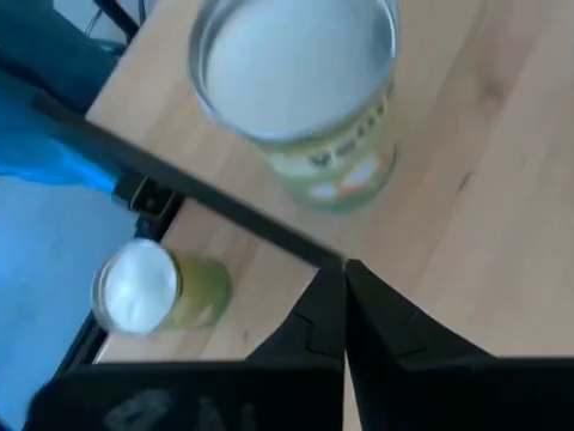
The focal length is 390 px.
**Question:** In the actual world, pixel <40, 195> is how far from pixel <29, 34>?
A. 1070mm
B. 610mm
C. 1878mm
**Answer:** A. 1070mm

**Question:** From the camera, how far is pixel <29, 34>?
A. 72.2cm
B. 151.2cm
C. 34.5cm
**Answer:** A. 72.2cm

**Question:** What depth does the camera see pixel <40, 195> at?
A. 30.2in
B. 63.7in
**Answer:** B. 63.7in

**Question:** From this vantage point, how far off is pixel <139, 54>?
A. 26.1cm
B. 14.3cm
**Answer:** A. 26.1cm

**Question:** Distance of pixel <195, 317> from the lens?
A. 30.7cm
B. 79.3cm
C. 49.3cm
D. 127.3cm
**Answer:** A. 30.7cm

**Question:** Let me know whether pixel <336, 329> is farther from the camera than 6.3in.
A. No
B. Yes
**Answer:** A. No

